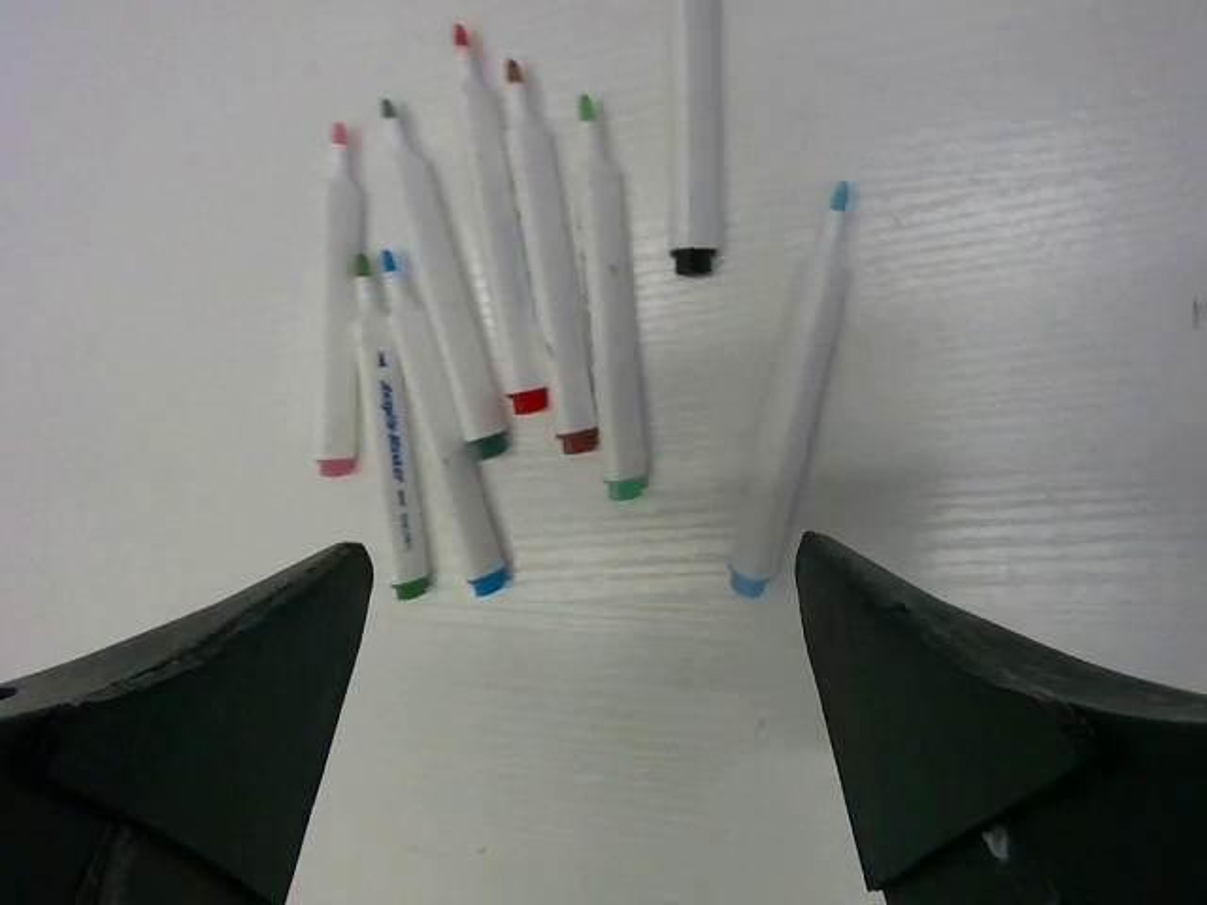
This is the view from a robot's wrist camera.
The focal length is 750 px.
What's the physical length of the white pen at <794, 396>?
[a] 0.19 m
[b] 0.11 m
[c] 0.31 m
Answer:
b
Quick one: is the white pen at <794, 396> under 0.038 m wide?
[a] Yes
[b] No
Answer:
a
The white pen at <794, 396> or the green cap at <412, 589>: which one is nearer the camera?
[a] the white pen
[b] the green cap
Answer:
a
